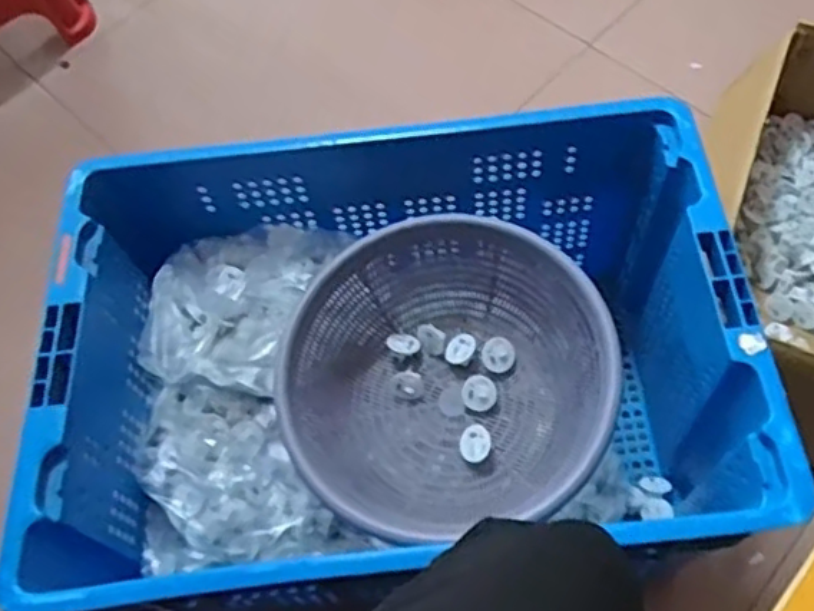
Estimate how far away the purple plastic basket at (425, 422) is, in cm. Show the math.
Edge pixels: (275, 379), (622, 379)
Real span ≈ 32.6 cm
Span in pixels = 622 - 275 = 347 px
Focal length ≈ 820 px
Depth = focal length * real span / span in pixels = 820 * 32.6 / 347 = 77.0 cm
